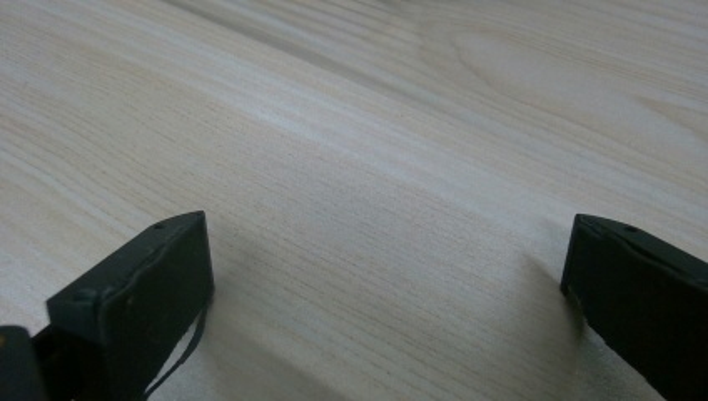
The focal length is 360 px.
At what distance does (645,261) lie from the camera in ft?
0.209

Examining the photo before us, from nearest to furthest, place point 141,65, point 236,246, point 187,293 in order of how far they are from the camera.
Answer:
1. point 187,293
2. point 236,246
3. point 141,65

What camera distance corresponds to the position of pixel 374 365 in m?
0.088

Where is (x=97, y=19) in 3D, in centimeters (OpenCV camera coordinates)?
(-10.4, -7.4, 14.7)

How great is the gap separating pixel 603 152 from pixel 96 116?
0.559 ft

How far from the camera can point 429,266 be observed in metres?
0.100

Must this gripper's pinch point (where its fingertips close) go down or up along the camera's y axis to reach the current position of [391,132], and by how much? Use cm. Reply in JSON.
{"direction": "up", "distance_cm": 2.9}

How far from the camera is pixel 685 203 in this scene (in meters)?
0.109

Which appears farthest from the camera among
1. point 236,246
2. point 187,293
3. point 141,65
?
point 141,65

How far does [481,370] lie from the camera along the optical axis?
88 mm

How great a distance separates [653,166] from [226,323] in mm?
137

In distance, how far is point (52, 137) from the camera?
120mm

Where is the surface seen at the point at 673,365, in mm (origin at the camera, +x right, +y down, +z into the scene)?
(53, 28, 60)

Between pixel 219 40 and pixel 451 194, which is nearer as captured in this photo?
pixel 451 194

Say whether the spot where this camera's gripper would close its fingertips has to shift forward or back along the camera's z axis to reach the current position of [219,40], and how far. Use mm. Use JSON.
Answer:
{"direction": "forward", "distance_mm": 28}

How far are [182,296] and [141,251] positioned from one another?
0.043 ft

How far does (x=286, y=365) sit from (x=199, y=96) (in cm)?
9.5

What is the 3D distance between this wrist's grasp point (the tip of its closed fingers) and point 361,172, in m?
0.016

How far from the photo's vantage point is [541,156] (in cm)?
11.6

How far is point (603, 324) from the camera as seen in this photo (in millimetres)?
74

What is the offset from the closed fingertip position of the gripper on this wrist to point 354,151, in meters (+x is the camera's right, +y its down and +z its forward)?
(-0.008, -0.022, 0.005)

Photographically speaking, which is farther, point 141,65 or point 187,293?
point 141,65

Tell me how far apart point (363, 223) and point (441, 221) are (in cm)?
2.3

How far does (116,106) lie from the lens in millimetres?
126

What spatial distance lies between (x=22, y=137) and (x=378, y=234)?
0.122 m

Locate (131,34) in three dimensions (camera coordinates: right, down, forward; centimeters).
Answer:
(-8.8, -6.6, 14.3)

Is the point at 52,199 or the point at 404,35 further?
the point at 404,35
